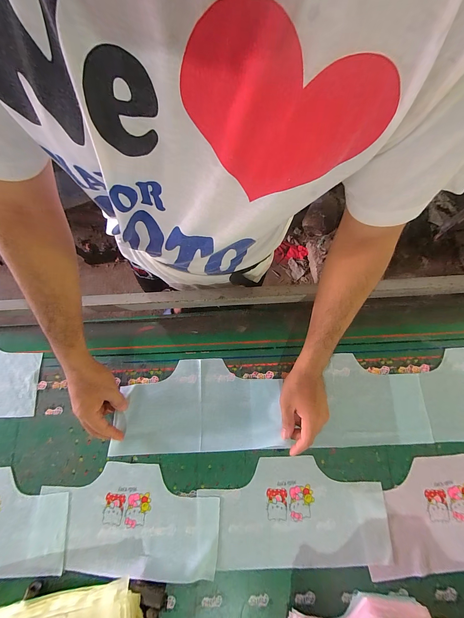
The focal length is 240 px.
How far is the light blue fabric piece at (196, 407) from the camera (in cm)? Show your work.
Edge pixels: (114, 414), (279, 406)
Actual span ~ 31.5 cm
Span in pixels = sqrt((279 - 114)**2 + (414 - 406)**2) = 165 px
Depth = focal length * actual span / span in pixels = 240 * 31.5 / 165 = 45.8 cm
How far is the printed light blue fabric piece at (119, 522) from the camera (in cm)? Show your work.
Edge pixels: (40, 492), (220, 503)
Actual span ~ 31.5 cm
Span in pixels = sqrt((220 - 40)**2 + (503 - 492)**2) = 180 px
Depth = focal length * actual span / span in pixels = 240 * 31.5 / 180 = 42.0 cm
